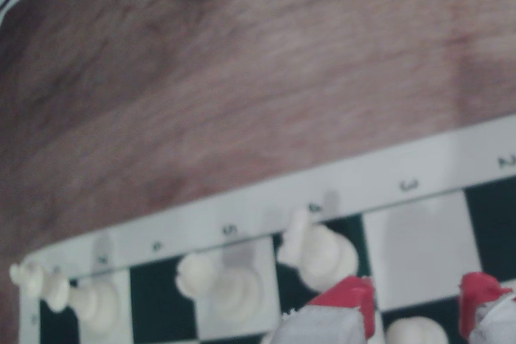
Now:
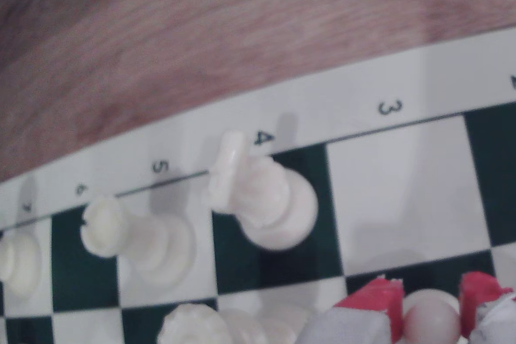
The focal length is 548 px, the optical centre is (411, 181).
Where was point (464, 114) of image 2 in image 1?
[463, 189]
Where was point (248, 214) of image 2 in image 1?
[309, 267]
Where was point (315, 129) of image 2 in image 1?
[353, 202]
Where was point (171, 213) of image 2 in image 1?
[242, 266]
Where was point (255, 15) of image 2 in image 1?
[298, 108]
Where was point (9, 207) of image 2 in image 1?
[83, 259]
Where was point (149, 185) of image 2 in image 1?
[221, 244]
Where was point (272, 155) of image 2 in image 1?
[323, 223]
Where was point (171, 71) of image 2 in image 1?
[231, 152]
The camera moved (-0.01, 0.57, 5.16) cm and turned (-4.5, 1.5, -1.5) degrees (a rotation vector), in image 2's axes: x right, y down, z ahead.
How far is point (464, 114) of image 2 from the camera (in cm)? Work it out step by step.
Match in image 1: (463, 189)
Lens distortion: small
With the camera's turn undone = (463, 189) rotated by (4.5, -1.5, 1.5) degrees = (449, 147)
Shift in y = 147 - 114 = 33 px
Pixels from centre = 147 - 181 = -34 px
Depth = (focal length * move down - pixels from centre * move ahead) / shift = (548 * 0.57 - (-34) * 5.16) / 33 = (312.36 - (-175.44)) / 33 = 487.8 / 33 = 14.8 cm
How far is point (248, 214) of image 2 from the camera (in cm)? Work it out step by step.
Match in image 1: (309, 267)
Lens distortion: too large to triangulate
Depth ≈ 12.0 cm
